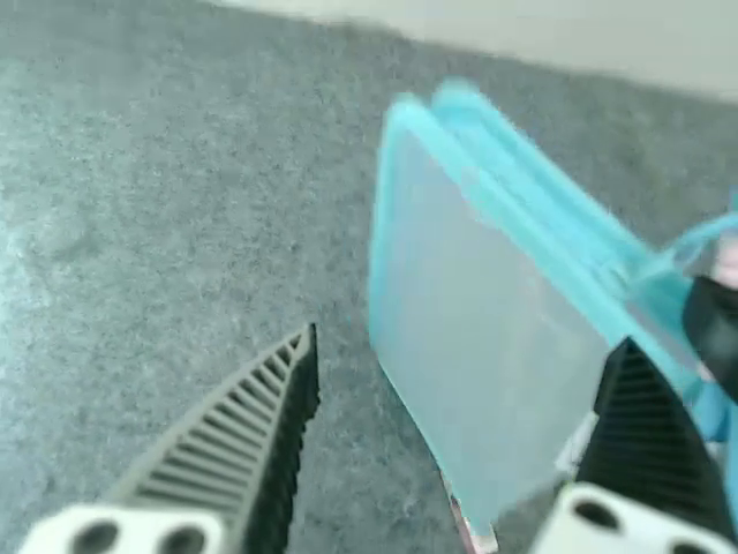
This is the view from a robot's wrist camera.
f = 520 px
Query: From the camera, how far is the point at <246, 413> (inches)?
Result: Its depth is about 3.8 in.
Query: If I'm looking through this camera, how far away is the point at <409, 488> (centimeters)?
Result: Somewhere near 32.2 cm.
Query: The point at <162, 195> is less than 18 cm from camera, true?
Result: No
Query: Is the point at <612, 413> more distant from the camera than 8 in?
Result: No
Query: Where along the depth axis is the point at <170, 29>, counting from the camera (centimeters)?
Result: Close to 43.4 cm.
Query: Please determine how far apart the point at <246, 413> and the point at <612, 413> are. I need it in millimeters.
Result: I'd say 68 mm.
